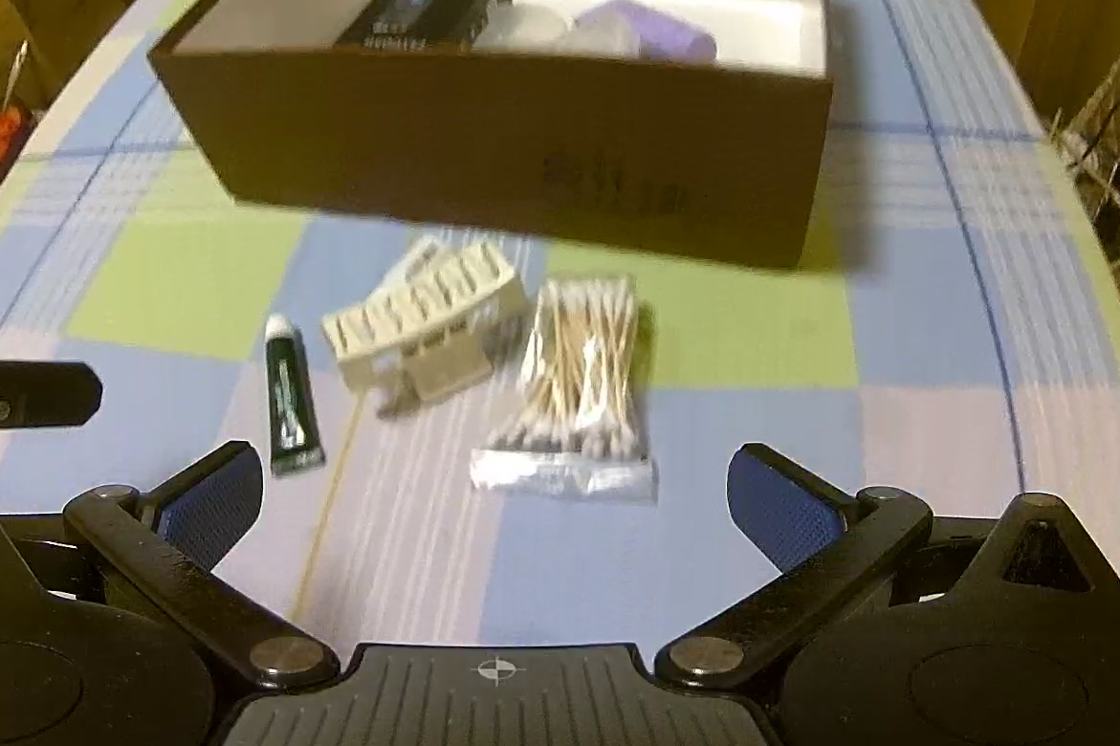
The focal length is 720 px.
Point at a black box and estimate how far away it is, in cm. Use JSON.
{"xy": [436, 1], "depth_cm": 44.9}
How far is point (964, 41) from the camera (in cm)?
40.5
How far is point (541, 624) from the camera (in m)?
0.25
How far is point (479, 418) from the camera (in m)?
0.31
